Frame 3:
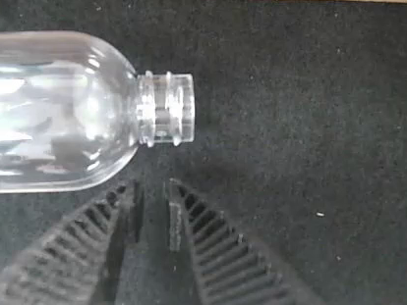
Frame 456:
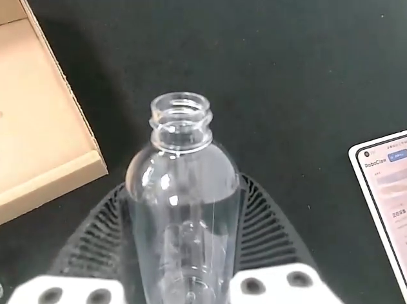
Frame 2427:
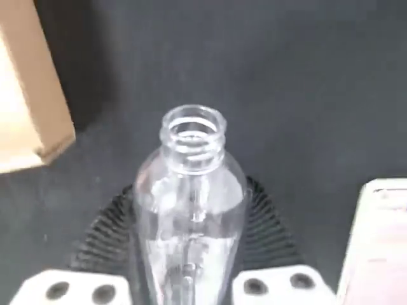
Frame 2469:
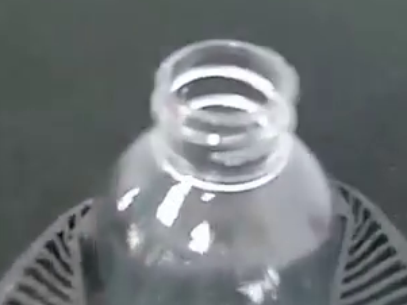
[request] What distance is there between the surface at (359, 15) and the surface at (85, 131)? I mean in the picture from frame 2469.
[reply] 12.5 centimetres.
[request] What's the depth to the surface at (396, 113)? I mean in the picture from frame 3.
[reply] 16.3 centimetres.
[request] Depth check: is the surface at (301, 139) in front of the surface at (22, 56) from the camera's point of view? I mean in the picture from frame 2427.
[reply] No.
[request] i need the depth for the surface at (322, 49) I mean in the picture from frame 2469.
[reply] 24.3 centimetres.
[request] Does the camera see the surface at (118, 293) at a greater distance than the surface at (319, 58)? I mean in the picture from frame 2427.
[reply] No.
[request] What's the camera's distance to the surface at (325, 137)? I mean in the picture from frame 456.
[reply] 26.7 centimetres.
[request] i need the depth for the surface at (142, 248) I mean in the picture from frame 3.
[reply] 16.0 centimetres.
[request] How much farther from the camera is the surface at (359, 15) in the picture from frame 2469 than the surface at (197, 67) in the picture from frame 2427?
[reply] 7.3 centimetres.
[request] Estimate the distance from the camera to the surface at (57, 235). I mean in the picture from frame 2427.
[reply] 21.5 centimetres.
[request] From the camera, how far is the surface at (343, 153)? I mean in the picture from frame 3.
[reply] 16.3 centimetres.
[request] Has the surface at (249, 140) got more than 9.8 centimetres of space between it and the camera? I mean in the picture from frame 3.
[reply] Yes.
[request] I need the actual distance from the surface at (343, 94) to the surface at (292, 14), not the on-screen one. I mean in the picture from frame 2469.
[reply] 5.0 centimetres.
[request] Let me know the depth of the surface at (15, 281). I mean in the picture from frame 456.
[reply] 20.0 centimetres.
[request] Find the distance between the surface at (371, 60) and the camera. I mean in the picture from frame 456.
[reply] 29.7 centimetres.
